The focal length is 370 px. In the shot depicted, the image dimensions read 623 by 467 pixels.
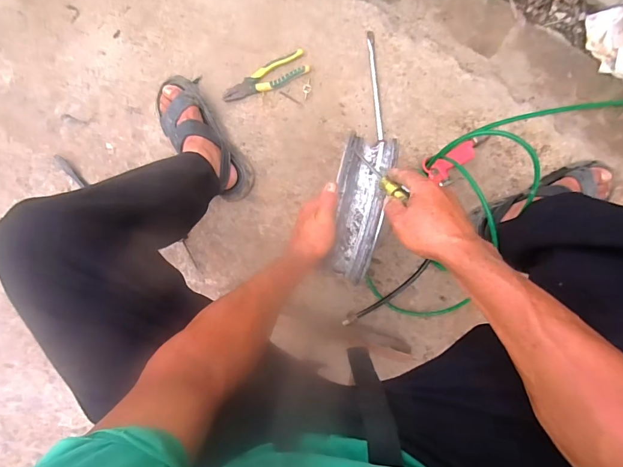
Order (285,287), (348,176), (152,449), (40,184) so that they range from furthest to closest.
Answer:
(40,184) > (348,176) > (285,287) > (152,449)

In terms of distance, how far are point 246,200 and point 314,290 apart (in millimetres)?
257

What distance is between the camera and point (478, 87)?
0.793m

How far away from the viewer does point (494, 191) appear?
0.793 metres

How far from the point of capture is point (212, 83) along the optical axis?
2.717 ft

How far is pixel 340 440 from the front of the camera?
346mm

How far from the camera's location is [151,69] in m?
0.844

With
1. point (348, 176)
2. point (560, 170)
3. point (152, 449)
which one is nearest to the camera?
point (152, 449)

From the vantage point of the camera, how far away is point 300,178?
2.729 feet

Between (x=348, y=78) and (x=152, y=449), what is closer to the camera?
(x=152, y=449)

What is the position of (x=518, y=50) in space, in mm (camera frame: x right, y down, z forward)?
(429, -381, 800)

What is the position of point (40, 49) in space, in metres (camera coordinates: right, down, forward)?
(-0.648, -0.438, 0.861)

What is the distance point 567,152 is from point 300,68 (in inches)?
23.06

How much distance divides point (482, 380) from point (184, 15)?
0.921 meters

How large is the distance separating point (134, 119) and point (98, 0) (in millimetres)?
281

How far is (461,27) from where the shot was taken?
2.636 feet

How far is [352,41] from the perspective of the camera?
0.797 metres

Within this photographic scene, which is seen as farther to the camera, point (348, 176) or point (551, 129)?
point (551, 129)

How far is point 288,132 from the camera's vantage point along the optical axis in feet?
2.705

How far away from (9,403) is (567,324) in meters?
1.198

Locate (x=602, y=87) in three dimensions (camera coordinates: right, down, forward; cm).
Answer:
(59.9, -30.0, 79.8)

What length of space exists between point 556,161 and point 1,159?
1281 mm

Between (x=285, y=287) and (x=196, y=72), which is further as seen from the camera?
(x=196, y=72)
